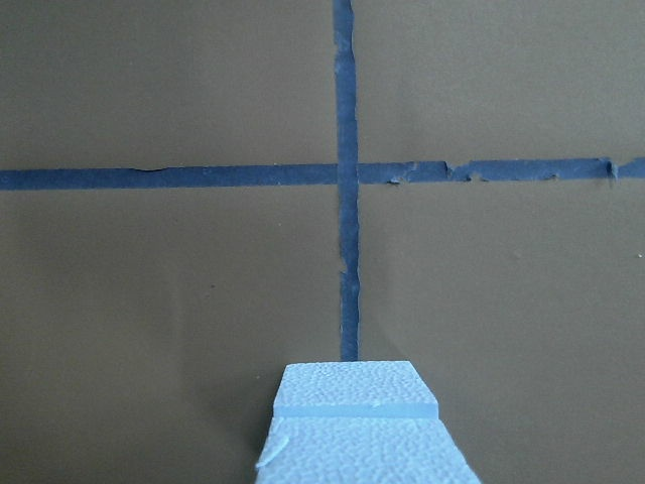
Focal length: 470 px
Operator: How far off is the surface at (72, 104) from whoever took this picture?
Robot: 0.226 m
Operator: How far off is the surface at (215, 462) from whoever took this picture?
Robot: 0.230 m
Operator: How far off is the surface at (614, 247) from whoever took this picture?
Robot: 0.225 m
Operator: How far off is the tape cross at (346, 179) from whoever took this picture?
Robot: 0.226 m
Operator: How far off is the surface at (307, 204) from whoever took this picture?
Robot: 0.226 m
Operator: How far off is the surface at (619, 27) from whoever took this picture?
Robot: 0.222 m
